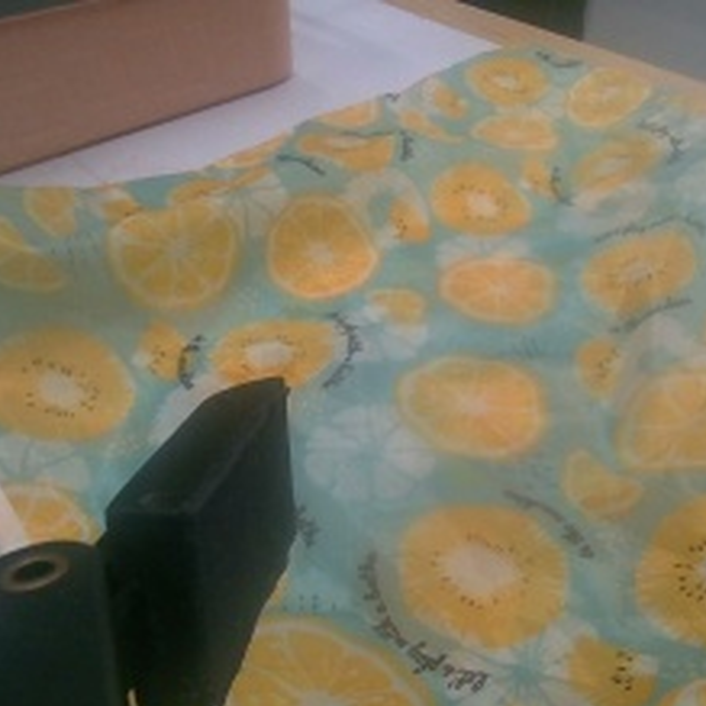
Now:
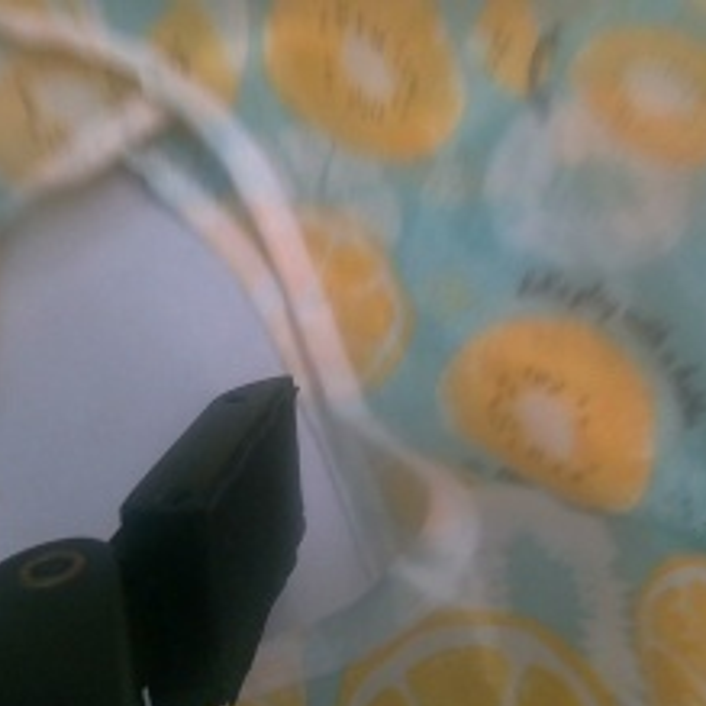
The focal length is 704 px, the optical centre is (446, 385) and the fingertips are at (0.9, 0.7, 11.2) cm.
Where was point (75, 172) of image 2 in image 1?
out of view
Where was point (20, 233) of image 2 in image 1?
out of view
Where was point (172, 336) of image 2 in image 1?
out of view
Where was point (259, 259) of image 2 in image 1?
out of view
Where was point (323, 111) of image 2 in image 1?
[25, 421]
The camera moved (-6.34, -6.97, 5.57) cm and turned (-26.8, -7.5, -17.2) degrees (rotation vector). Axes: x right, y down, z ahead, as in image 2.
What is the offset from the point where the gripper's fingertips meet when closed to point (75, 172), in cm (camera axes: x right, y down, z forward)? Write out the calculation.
In image 1: out of view, so can't triangulate
Estimated depth ≈ 16.3 cm
Right of the camera = (x - centre x) × depth / focal length = (75 - 446) × 16.3 / 704 = -8.6 cm
Down from the camera = (y - centre y) × depth / focal length = (172 - 385) × 16.3 / 704 = -4.9 cm
Offset = (right, down, depth) - fingertips = (-8.6, -4.9, 16.3) - (0.9, 0.7, 11.2) = (-9.5, -5.6, 5.1) cm
Would closing now pinch that exact spot? no
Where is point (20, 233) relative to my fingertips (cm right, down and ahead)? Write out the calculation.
In image 1: out of view, so can't triangulate
Estimated depth ≈ 15.8 cm
Right of the camera ≈ -9.7 cm
Down from the camera ≈ -3.5 cm
Offset = (right, down, depth) - fingertips = (-9.7, -3.5, 15.8) - (0.9, 0.7, 11.2) = (-10.6, -4.2, 4.6) cm
Would closing now pinch that exact spot? no
